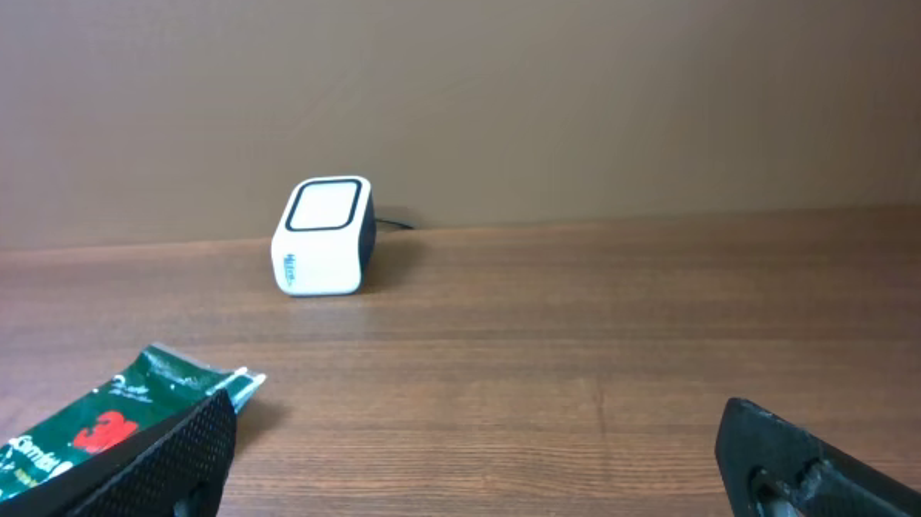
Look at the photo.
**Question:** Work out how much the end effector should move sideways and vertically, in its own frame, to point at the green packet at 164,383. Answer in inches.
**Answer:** Left 9.3 in, down 7.2 in

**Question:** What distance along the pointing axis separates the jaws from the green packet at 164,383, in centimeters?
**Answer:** About 21.9 cm

